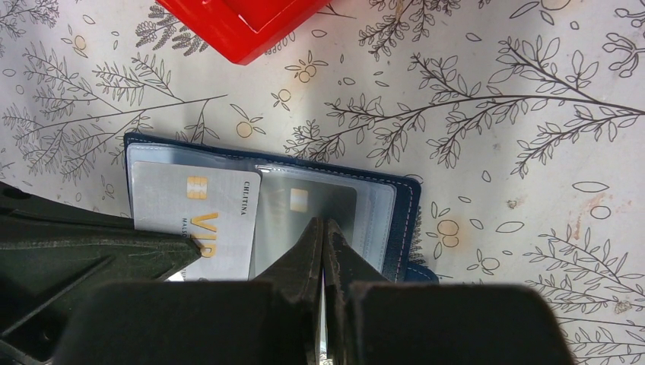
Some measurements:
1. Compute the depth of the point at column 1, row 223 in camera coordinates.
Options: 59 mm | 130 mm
130 mm
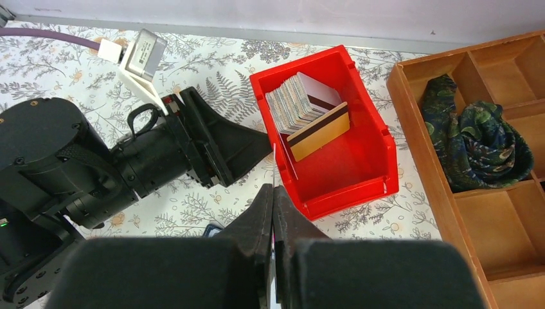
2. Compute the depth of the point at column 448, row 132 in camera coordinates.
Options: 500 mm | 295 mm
295 mm
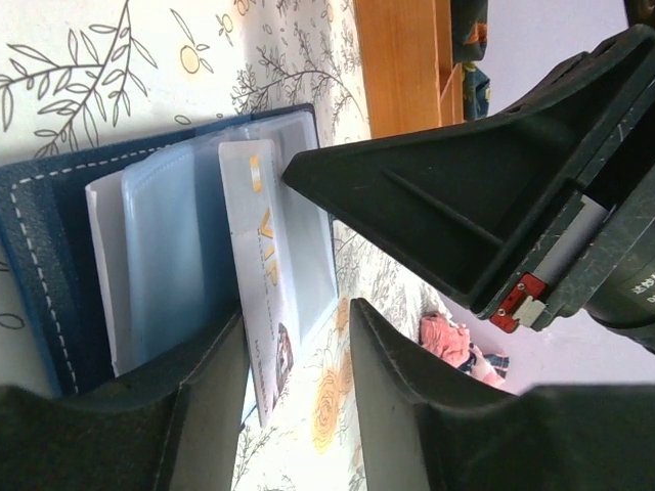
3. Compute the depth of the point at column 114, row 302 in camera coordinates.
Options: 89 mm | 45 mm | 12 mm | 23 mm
89 mm
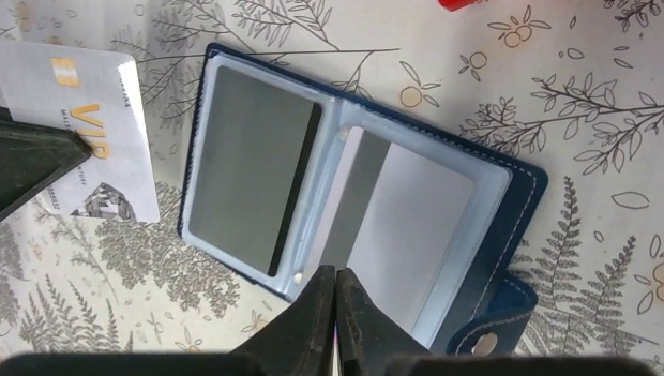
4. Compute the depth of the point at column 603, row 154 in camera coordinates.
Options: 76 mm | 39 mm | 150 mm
150 mm
